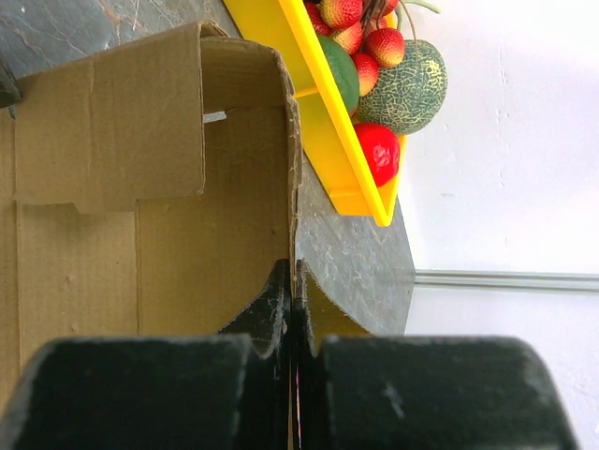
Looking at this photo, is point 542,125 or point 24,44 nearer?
point 24,44

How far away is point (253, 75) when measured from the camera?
5.04 inches

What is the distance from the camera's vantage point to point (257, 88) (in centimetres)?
13.6

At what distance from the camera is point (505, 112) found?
550 mm

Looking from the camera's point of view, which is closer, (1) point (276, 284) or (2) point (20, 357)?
(1) point (276, 284)

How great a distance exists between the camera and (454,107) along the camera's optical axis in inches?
22.51

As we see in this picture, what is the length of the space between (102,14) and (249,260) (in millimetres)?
154

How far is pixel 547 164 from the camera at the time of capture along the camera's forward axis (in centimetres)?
58.1

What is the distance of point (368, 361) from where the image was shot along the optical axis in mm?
33

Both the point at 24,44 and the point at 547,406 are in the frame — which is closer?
the point at 547,406

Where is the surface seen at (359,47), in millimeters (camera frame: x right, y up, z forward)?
(62, 177, 363)

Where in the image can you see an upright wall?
[292, 178]

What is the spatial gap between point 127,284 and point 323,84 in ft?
0.675

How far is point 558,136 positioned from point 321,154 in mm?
419

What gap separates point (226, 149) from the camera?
0.157 metres

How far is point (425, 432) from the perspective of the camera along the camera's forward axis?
0.095 ft

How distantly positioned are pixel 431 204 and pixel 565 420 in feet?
2.362

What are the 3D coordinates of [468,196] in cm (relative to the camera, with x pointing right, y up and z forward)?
(31.3, 5.3, 66.9)
